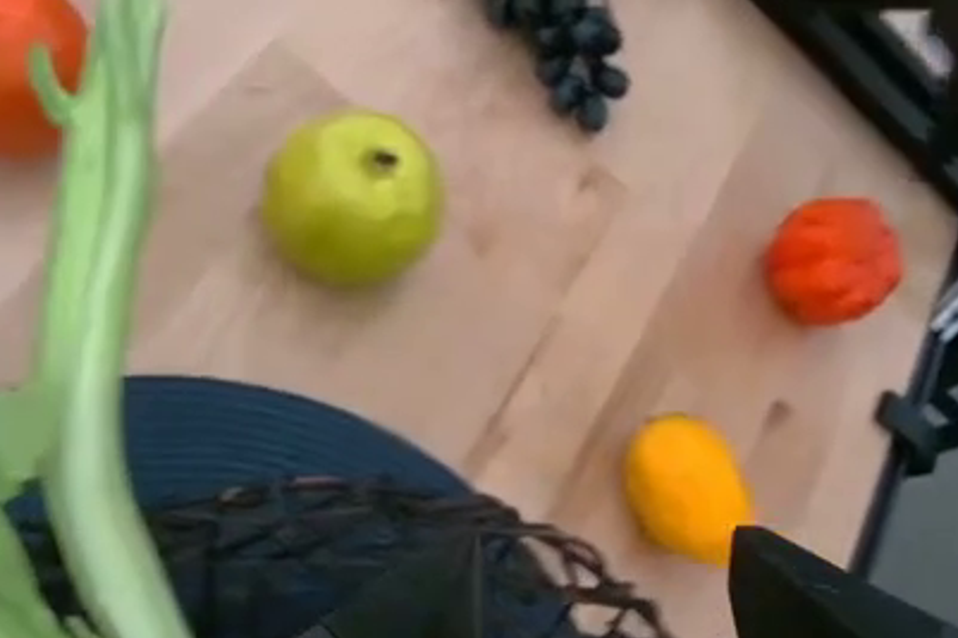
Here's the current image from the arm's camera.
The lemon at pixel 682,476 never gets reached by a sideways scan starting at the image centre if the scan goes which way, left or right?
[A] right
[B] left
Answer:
[B] left
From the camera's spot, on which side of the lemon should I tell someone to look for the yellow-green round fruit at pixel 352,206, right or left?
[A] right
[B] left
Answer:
[B] left
